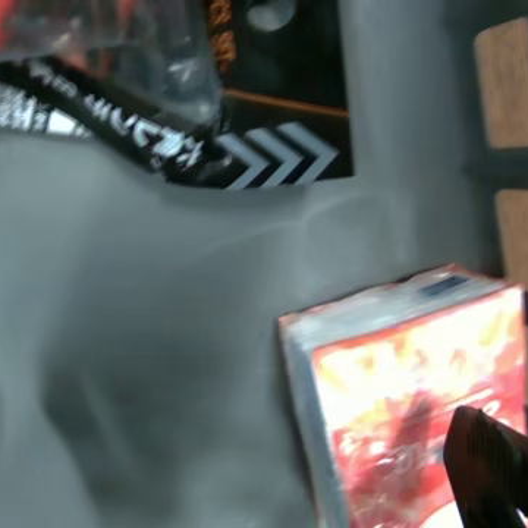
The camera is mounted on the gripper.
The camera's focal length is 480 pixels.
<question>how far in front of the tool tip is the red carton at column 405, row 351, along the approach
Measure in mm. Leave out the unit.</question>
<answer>17</answer>
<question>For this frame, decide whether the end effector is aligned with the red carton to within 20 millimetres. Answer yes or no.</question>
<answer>No</answer>
